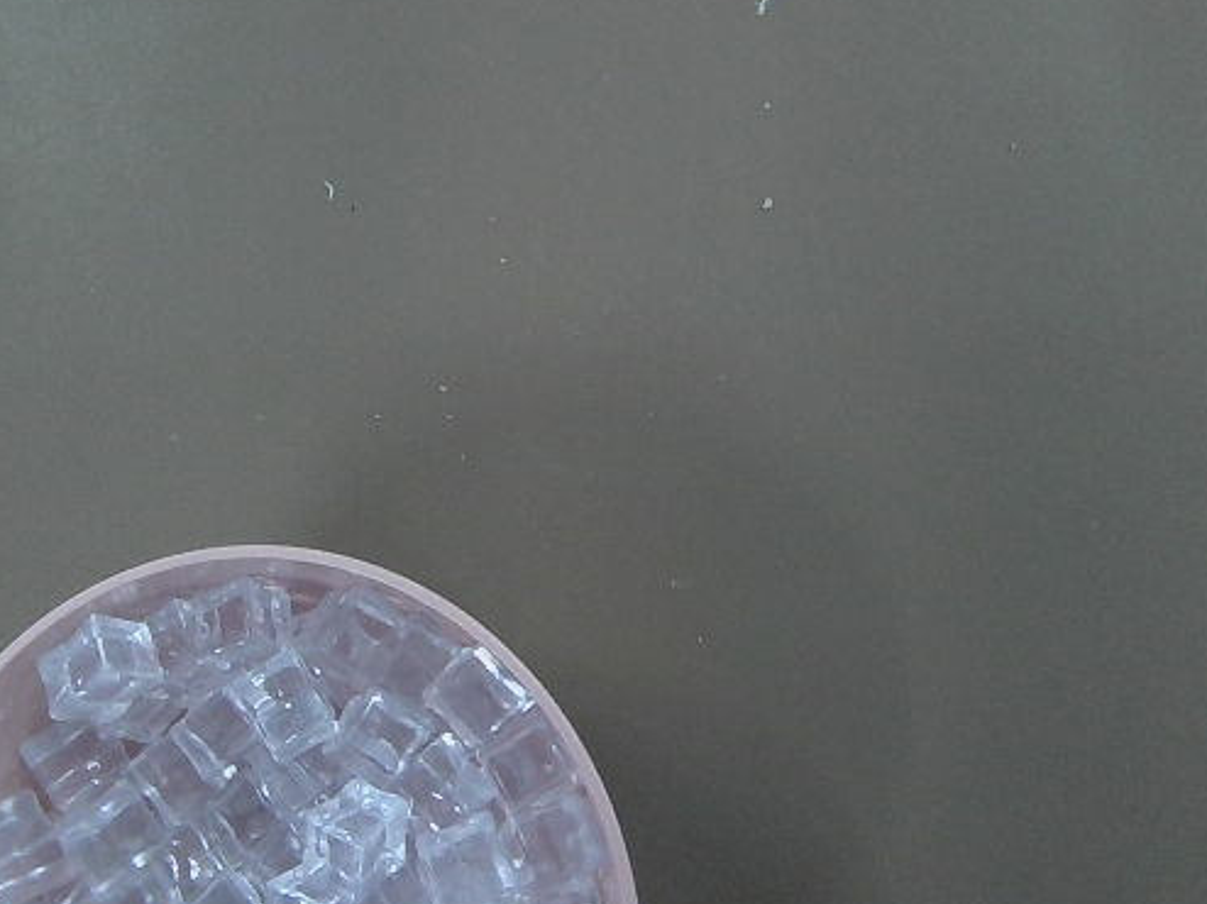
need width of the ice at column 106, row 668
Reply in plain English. The ice at column 106, row 668 is roughly 0.032 m across.
